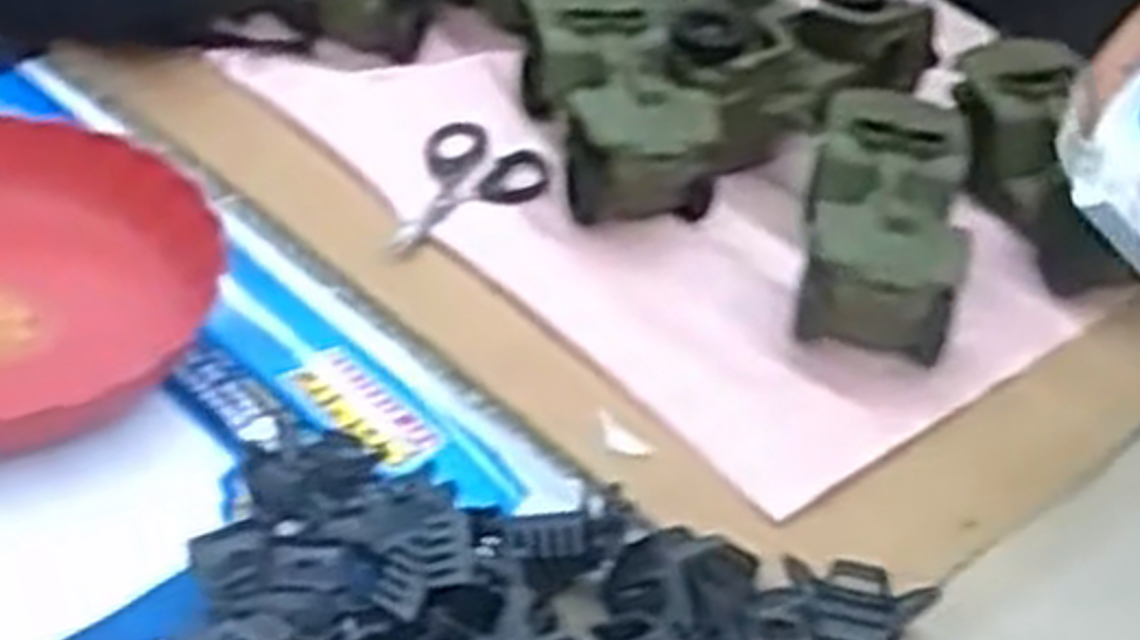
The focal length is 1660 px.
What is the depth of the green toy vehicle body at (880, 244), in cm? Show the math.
Endpoints: (910, 95), (861, 350)
Actual size: about 14.3 cm
Size in pixels = sqrt((910 - 861)^2 + (350 - 95)^2) = 260 px
Depth = focal length * actual size / size in pixels = 1660 * 14.3 / 260 = 91.3 cm
